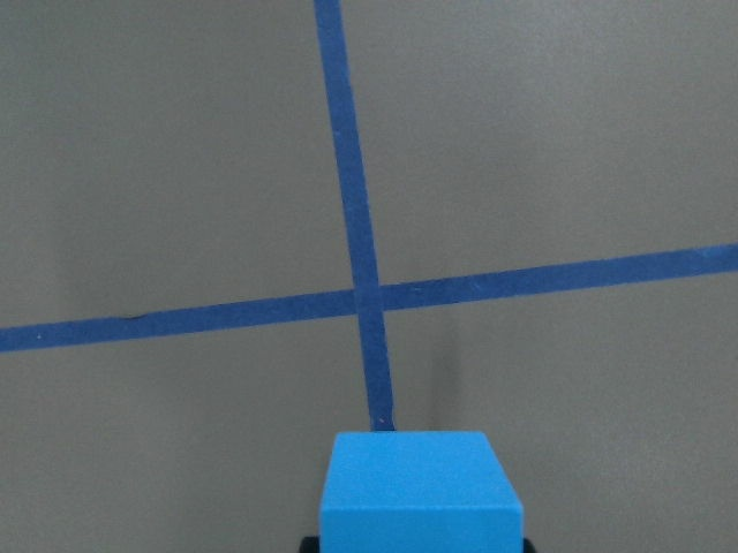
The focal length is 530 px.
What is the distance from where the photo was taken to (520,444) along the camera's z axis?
7.99 inches

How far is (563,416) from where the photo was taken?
20.1 centimetres

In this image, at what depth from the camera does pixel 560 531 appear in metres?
0.20

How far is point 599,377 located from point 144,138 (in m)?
0.20

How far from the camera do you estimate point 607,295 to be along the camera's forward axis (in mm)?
199

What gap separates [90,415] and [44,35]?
157 millimetres

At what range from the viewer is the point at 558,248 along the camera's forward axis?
0.657 feet

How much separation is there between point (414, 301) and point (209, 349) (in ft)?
0.28

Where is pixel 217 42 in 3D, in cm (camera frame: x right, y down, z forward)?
(-6.0, -9.2, 21.0)

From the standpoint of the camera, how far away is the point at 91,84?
0.21 m

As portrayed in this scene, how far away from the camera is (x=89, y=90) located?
0.707ft

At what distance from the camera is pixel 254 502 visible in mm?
213

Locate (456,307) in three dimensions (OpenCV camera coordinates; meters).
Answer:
(0.033, 0.012, 0.204)

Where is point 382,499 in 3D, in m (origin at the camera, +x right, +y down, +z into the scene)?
(0.003, 0.053, 0.126)

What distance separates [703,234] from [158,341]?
0.701ft

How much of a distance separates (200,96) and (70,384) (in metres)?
0.13

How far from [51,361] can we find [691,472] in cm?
25.5

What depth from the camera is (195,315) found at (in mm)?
213

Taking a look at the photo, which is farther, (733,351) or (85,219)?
(85,219)
